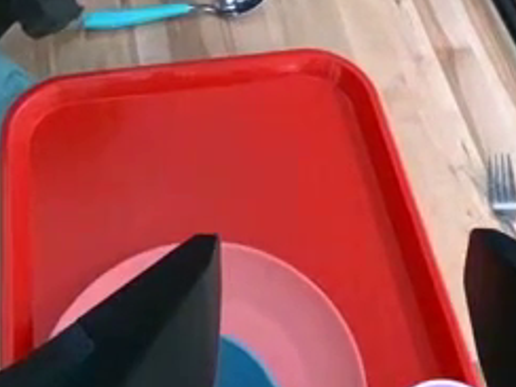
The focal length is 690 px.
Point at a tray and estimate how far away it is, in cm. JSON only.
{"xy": [182, 172], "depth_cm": 62.6}
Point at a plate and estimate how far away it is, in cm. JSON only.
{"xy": [297, 318], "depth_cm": 54.7}
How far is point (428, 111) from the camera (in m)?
0.694
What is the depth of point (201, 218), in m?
0.602
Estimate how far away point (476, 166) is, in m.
0.663
